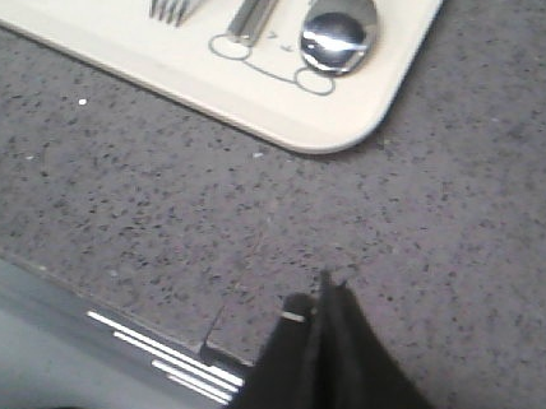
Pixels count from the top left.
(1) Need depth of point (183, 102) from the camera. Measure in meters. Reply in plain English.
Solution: From where the picture was taken, point (183, 102) is about 0.291 meters away.
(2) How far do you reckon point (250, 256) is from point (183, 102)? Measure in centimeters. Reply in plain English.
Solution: Between point (250, 256) and point (183, 102), the distance is 7.9 centimeters.
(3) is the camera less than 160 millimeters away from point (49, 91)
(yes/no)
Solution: no
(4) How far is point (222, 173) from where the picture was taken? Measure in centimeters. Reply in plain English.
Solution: In camera coordinates, point (222, 173) has a depth of 28.5 centimeters.
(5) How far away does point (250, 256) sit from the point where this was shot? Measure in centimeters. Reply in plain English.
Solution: The z-distance from the camera to point (250, 256) is 27.0 centimeters.
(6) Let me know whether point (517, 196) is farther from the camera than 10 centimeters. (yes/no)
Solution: yes
